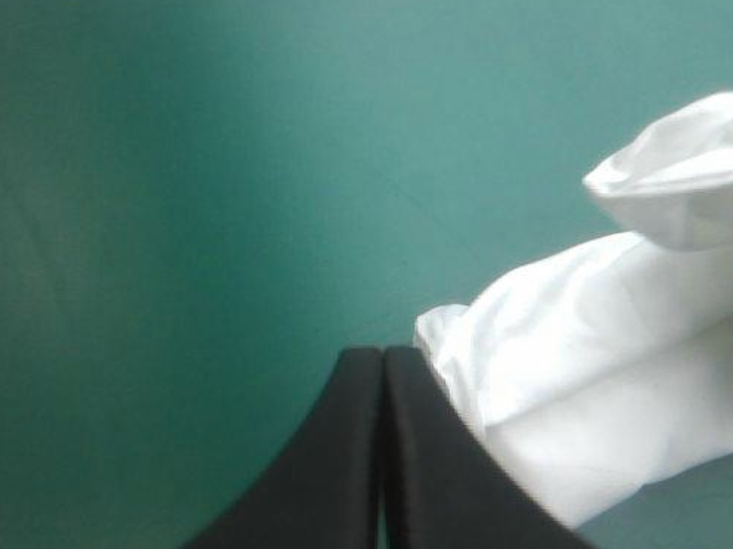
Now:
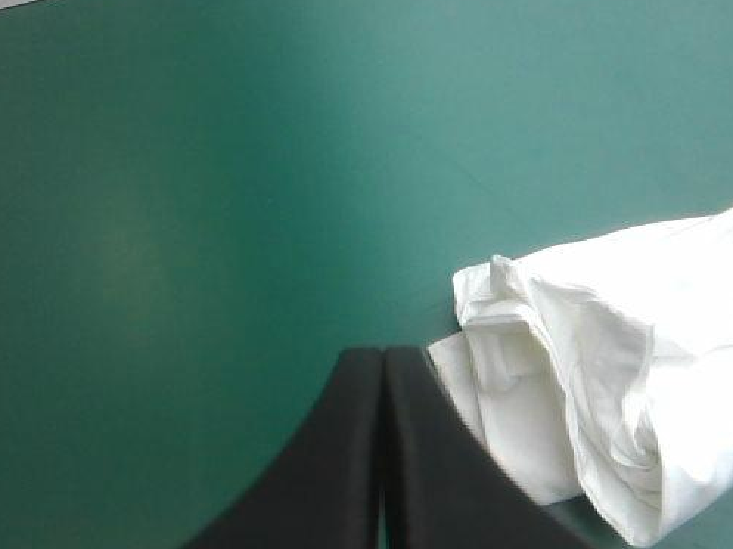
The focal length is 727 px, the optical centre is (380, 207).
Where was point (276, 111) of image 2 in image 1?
[183, 126]
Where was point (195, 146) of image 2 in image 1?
[91, 172]
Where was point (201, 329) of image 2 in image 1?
[111, 389]
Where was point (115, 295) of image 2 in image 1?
[7, 355]
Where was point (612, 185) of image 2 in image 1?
[557, 196]
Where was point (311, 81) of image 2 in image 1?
[222, 90]
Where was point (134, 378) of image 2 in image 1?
[37, 452]
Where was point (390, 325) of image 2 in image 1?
[327, 369]
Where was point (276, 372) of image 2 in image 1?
[202, 433]
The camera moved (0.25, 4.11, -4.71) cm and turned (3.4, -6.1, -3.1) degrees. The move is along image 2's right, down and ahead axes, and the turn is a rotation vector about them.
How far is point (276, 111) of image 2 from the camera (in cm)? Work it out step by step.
Match in image 1: (183, 126)
Lens distortion: small
With the camera's turn undone = (183, 126) rotated by (-3.4, 6.1, 3.1) degrees = (268, 163)
Disparity in y = 163 - 111 = 52 px
Pixels from centre = 163 - 207 = -44 px
Depth = (focal length * move down - pixels from centre * move ahead) / disparity = (727 * 4.11 - (-44) * (-4.71)) / 52 = (2987.97 - 207.24) / 52 = 2780.73 / 52 = 53.5 cm
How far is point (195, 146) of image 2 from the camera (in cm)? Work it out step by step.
Match in image 1: (91, 172)
Lens distortion: small
With the camera's turn undone = (91, 172) rotated by (-3.4, 6.1, 3.1) degrees = (179, 203)
Disparity in y = 203 - 146 = 57 px
Pixels from centre = 203 - 207 = -4 px
Depth = (focal length * move down - pixels from centre * move ahead) / disparity = (727 * 4.11 - (-4) * (-4.71)) / 57 = (2987.97 - 18.84) / 57 = 2969.13 / 57 = 52.1 cm
